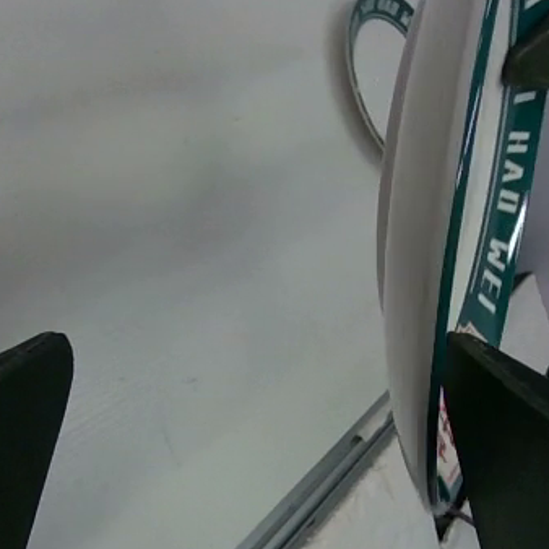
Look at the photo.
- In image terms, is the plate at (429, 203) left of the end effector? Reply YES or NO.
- NO.
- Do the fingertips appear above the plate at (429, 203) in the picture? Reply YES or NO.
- NO.
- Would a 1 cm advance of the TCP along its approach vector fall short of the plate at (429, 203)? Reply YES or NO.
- YES.
